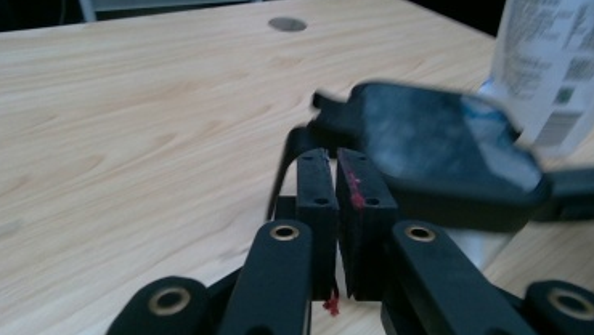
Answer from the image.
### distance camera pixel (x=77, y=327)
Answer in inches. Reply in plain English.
Pixel (x=77, y=327) sits 6.1 in from the camera.

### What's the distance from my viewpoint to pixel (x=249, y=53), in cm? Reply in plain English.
The z-distance from the camera to pixel (x=249, y=53) is 36.7 cm.

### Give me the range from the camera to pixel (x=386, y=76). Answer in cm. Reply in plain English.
Pixel (x=386, y=76) sits 36.3 cm from the camera.

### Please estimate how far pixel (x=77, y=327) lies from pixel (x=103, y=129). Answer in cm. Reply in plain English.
Measured in 3D, the distance from pixel (x=77, y=327) to pixel (x=103, y=129) is 14.7 cm.

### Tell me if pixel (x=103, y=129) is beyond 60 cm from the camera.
no

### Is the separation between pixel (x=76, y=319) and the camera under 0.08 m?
no

